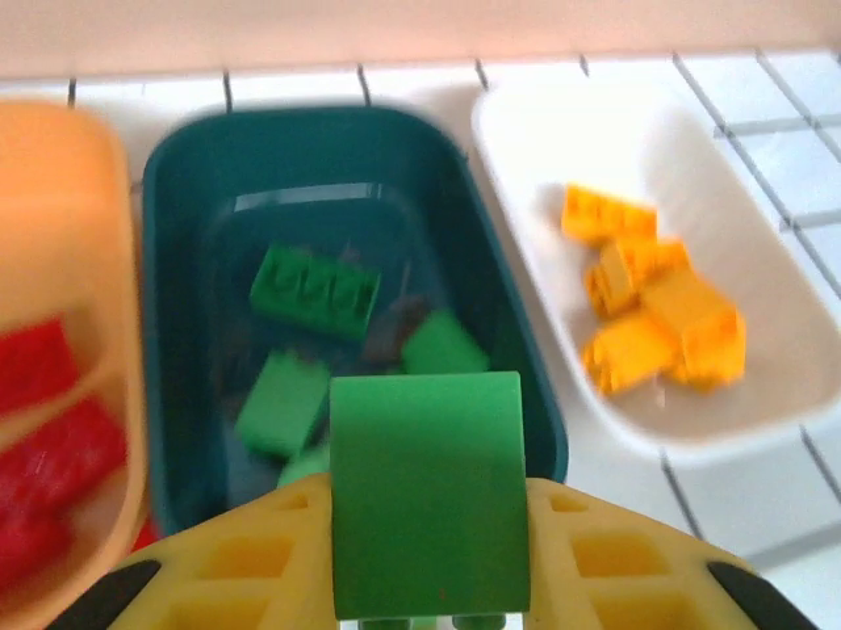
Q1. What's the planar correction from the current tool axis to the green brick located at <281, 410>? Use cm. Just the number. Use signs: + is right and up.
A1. (-6.4, -7.0)

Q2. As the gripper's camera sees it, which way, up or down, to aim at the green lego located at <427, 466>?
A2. up

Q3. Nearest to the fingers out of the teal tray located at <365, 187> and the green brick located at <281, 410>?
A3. green brick

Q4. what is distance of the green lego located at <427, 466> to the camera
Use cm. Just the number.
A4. 8.3

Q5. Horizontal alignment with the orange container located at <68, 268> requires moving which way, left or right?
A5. left

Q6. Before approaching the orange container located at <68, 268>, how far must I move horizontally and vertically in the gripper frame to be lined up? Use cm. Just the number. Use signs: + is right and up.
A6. (-19.4, -2.9)

